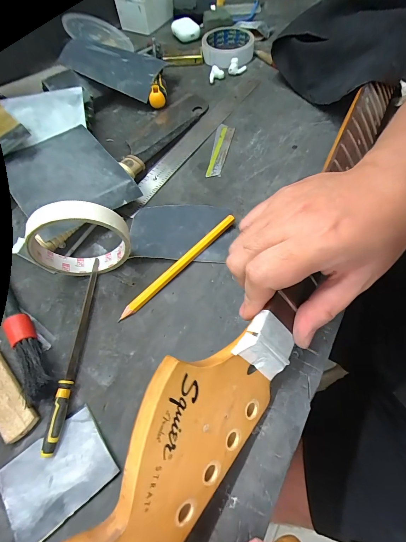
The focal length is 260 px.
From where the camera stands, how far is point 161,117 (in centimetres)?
39.6

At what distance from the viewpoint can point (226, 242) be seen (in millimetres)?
282

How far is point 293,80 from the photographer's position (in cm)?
39.4

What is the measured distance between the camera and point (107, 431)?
0.672 feet

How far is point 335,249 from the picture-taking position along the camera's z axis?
16.1cm

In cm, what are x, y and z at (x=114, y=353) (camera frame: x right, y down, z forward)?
(-7.8, 7.3, 23.3)

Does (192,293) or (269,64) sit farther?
(269,64)

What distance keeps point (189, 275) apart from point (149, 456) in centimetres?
15.7

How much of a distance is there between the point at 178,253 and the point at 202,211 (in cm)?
6.0

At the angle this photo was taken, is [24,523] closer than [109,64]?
Yes

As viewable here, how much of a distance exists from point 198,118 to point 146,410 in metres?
0.38

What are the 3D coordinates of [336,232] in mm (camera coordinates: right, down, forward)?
(83, -24, 163)

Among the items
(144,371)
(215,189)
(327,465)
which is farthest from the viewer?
(327,465)

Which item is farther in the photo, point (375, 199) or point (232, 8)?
point (232, 8)

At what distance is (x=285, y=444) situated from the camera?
197mm

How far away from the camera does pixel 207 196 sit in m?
0.31

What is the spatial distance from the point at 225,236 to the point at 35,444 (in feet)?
0.80

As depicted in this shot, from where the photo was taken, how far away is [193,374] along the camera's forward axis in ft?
0.53

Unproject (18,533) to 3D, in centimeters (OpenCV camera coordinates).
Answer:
(-12.2, 17.4, 17.4)

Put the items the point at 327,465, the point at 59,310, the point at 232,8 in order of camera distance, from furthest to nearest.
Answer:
the point at 232,8 > the point at 327,465 > the point at 59,310

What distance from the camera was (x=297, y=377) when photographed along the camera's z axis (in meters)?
0.22

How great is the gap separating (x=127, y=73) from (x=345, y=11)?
348mm

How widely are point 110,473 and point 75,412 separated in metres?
0.05
